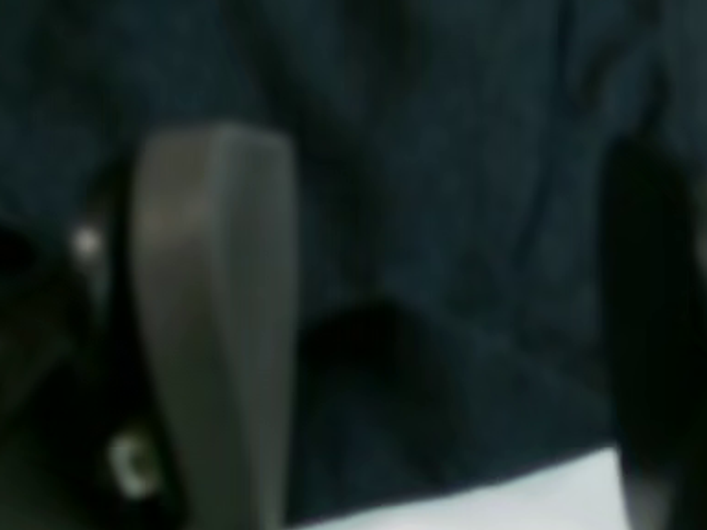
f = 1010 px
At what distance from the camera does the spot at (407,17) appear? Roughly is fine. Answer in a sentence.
From the viewpoint of this photo, the spot at (407,17) is 16 centimeters away.
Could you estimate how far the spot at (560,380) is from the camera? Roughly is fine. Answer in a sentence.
From the viewpoint of this photo, the spot at (560,380) is 16 centimeters away.
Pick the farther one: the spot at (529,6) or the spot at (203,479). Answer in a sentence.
Between the spot at (203,479) and the spot at (529,6), the one that lies farther from the camera is the spot at (529,6).
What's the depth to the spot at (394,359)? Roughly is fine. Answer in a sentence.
The estimated depth of the spot at (394,359) from the camera is 16 centimeters.
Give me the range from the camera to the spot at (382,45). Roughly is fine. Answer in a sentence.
The spot at (382,45) appears at a camera distance of 16 centimeters.
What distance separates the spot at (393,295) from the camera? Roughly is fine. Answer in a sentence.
The spot at (393,295) is at a depth of 16 centimeters.
